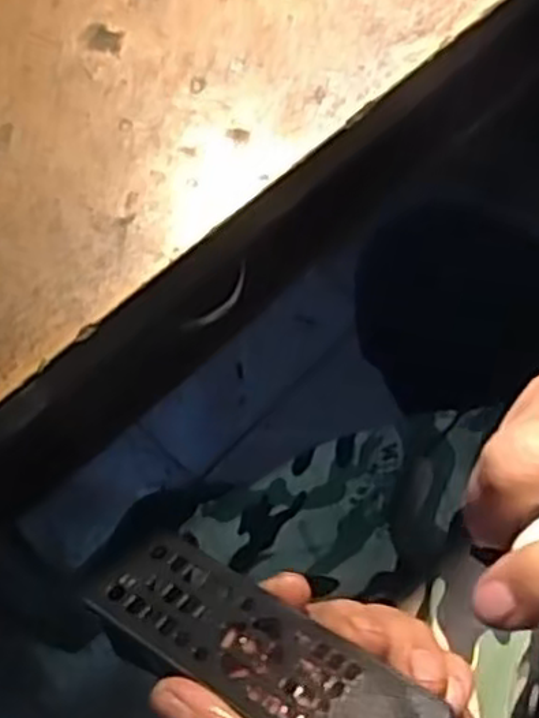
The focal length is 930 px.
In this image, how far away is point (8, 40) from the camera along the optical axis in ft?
1.01

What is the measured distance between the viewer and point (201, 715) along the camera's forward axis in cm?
27.3

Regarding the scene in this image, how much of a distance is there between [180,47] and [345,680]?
206mm

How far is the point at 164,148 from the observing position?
0.965ft

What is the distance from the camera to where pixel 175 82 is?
30.5cm

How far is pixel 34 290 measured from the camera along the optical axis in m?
0.28

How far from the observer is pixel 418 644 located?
0.939 feet

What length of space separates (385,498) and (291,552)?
0.272 feet

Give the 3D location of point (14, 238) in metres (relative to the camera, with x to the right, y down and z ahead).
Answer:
(-0.075, -0.034, 0.282)

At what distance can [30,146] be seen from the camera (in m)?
0.29

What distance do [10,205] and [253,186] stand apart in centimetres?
7.2

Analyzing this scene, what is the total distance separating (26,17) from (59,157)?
0.166ft

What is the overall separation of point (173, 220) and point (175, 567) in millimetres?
119

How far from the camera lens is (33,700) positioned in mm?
967

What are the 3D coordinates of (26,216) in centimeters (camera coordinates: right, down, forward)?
(-7.2, -4.1, 28.5)

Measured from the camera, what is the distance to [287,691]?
275 millimetres

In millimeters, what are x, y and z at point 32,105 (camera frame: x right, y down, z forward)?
(-72, -76, 299)
